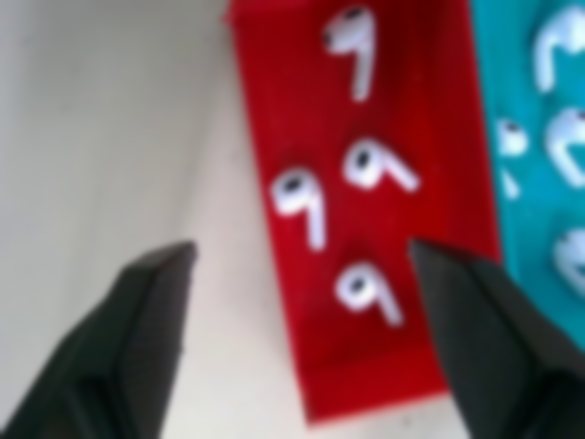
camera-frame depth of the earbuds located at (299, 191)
Approx. 158 millimetres.
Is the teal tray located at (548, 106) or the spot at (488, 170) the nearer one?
The spot at (488, 170).
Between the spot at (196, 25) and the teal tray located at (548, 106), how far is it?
Approx. 165 millimetres.
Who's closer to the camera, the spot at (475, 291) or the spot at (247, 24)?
The spot at (475, 291).
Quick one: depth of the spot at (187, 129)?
Approx. 174 millimetres.
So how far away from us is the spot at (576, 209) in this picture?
Approx. 179 millimetres.
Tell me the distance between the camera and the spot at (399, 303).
Approx. 173 millimetres.
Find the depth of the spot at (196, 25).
Approx. 169 millimetres.
